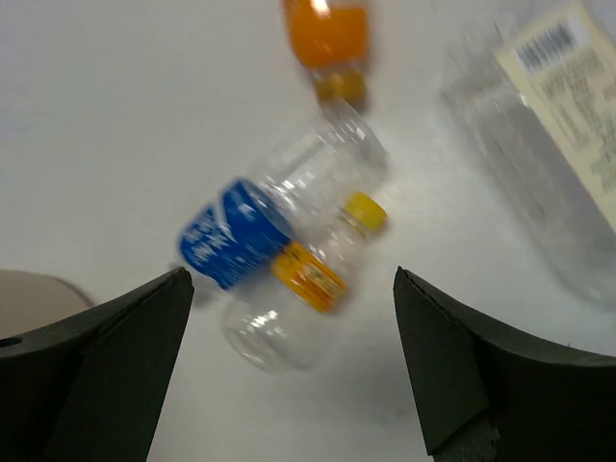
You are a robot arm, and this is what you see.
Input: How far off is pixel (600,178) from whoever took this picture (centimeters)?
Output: Depth: 20.1 cm.
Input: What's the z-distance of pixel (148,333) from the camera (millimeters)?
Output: Approximately 112 mm.
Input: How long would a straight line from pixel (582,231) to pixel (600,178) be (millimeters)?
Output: It comes to 85 mm.
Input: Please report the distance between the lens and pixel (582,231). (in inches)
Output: Approximately 10.6 in.
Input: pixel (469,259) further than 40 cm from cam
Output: no
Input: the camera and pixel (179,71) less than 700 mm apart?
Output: yes
